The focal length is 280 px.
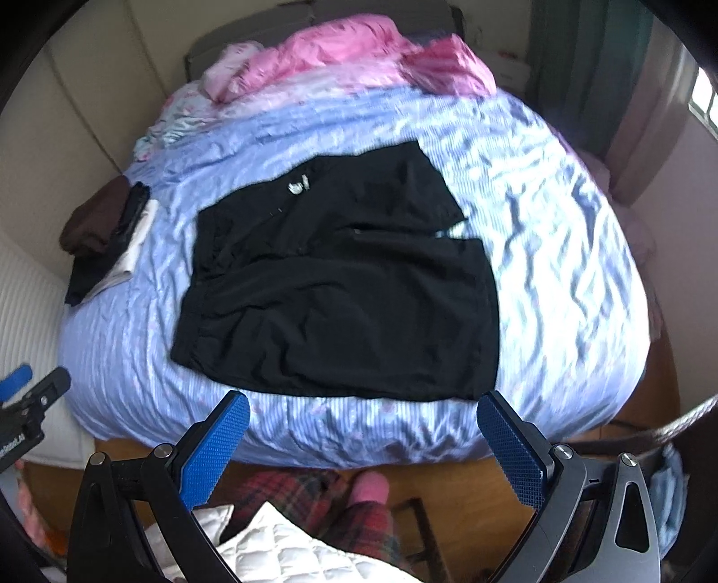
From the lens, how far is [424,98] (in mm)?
626

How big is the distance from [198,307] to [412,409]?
38.7 cm

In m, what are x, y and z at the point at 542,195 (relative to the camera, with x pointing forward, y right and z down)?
(0.462, 0.381, -0.238)

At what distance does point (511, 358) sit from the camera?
1.192 ft

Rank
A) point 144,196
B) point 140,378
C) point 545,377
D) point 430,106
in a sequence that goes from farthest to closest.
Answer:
point 430,106
point 144,196
point 140,378
point 545,377

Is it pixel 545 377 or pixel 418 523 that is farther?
pixel 418 523

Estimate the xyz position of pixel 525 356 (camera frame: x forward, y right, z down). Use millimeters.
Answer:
(363, 246, 75)

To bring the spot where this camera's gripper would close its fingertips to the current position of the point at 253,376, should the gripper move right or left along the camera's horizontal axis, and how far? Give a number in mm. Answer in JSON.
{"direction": "left", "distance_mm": 165}

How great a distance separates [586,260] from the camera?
395 mm

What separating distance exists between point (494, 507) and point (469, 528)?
11.1 centimetres

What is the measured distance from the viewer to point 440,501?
0.71 m

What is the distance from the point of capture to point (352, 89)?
2.105ft

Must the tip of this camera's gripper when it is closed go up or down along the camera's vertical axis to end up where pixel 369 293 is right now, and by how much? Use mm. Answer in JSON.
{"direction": "up", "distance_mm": 58}

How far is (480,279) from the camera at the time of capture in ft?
1.30

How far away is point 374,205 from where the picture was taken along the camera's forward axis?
0.46m

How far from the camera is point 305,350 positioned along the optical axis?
1.252ft

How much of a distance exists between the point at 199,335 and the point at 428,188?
1.592 ft

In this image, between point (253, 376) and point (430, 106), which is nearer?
point (253, 376)

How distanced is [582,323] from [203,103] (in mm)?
1412

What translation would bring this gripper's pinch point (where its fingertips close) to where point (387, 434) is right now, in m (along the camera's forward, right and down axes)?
(0.252, 0.034, 0.153)

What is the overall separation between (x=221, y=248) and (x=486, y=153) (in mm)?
599

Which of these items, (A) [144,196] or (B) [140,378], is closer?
(B) [140,378]

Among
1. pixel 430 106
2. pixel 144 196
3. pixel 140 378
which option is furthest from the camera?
pixel 430 106

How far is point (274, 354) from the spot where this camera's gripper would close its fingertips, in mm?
286

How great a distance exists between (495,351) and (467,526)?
75.1 cm

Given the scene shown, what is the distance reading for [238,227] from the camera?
18.34 inches

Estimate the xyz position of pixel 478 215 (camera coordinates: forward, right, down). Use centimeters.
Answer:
(45.1, 20.8, -16.6)
